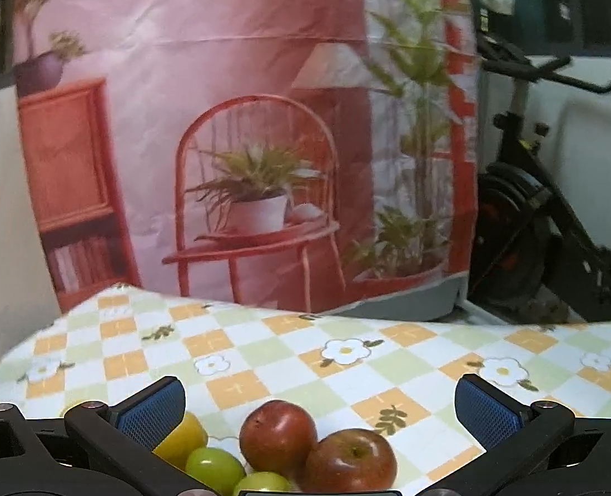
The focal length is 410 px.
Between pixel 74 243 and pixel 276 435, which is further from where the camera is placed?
pixel 74 243

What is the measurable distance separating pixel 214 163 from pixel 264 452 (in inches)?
29.89

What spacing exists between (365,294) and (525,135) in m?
0.74

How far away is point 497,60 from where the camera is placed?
3.487 ft

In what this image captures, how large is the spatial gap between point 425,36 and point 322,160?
1.609 ft

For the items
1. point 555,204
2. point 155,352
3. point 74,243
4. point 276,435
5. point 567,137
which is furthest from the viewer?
point 567,137

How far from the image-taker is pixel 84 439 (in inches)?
2.70

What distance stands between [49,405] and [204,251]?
616 mm

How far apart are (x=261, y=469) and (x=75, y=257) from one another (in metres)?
0.76

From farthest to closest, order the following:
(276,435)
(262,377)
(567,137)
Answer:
1. (567,137)
2. (262,377)
3. (276,435)

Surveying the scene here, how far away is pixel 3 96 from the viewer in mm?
892

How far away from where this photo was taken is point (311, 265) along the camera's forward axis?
1.09 metres

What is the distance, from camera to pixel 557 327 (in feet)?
1.51

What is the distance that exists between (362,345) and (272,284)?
1.986ft

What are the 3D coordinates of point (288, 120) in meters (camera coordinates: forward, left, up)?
(0.965, 0.043, 0.307)

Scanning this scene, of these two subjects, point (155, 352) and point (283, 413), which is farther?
point (155, 352)

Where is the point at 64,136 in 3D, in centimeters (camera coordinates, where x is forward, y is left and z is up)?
(75.8, 51.3, 24.7)

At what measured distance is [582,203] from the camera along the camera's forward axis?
48.00 inches

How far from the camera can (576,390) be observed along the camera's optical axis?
339mm

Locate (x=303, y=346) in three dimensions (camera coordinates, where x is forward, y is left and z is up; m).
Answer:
(0.483, 0.003, -0.117)

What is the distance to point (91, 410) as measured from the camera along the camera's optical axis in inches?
3.18

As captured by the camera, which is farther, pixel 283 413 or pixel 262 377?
pixel 262 377

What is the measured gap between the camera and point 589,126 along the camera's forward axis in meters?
1.14
